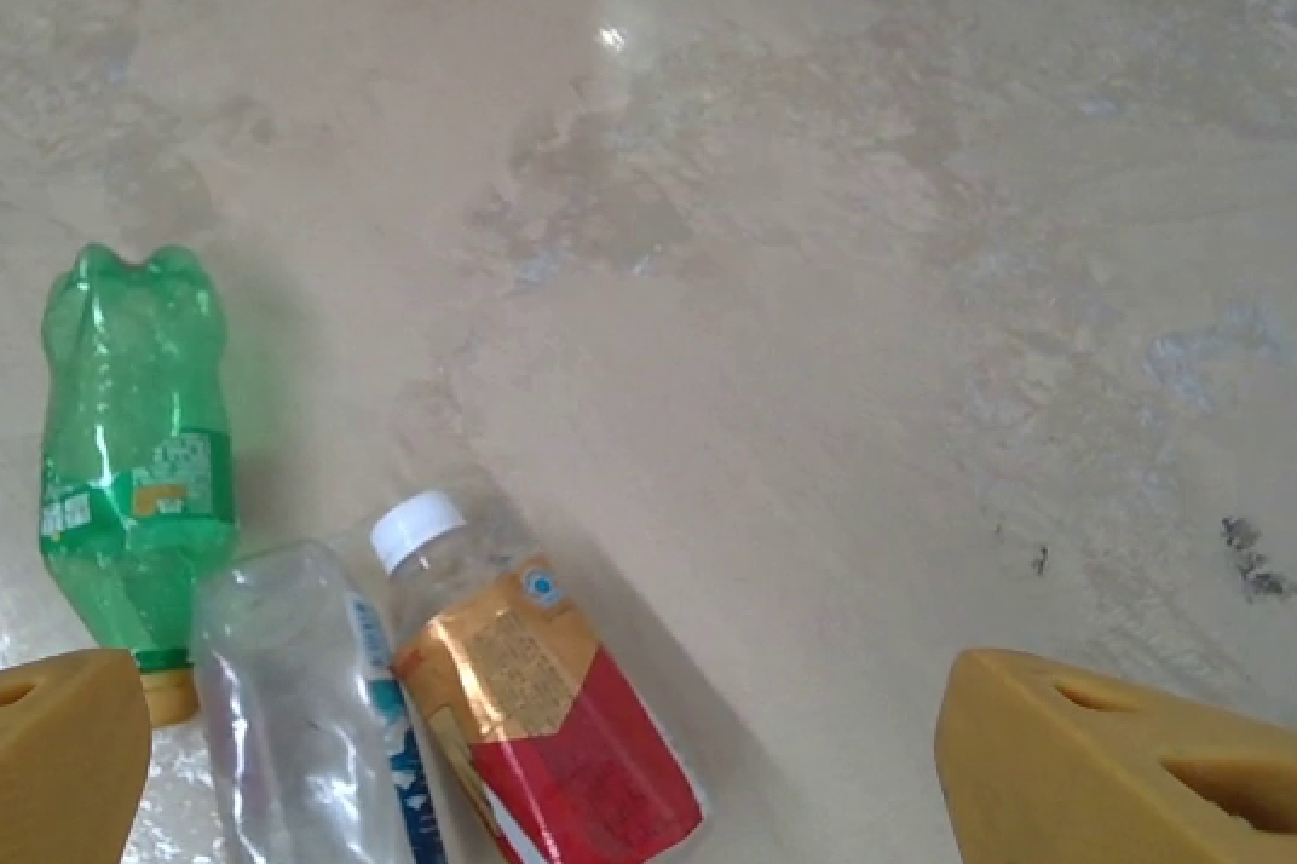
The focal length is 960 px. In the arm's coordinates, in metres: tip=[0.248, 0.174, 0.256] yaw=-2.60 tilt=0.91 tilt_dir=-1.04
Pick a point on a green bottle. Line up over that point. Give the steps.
Green bottle: pixel (139, 526)
Spot straight below the gripper: (538, 759)
Gap right in the image ≈ -0.126 m
Gap up in the image ≈ 0.068 m
Image right, in the arm's axes = (cos(yaw), sin(yaw)) = (cos(-2.60), sin(-2.60)) = (-0.857, -0.516)
Image up, in the arm's axes = (-sin(yaw), cos(yaw)) = (0.516, -0.857)
Move = gap right × image right + gap up × image up = -0.126 × (-0.857, -0.516) + 0.068 × (0.516, -0.857) = (0.143, 0.007) m
Target = tip + move = (0.248, 0.174) + (0.143, 0.007) = (0.391, 0.181) m
Length of the move = √(0.143² + 0.007²) = 0.143 m
Lined up before the move (within 0.02 m)? 0.143 ≥ 0.02, so no
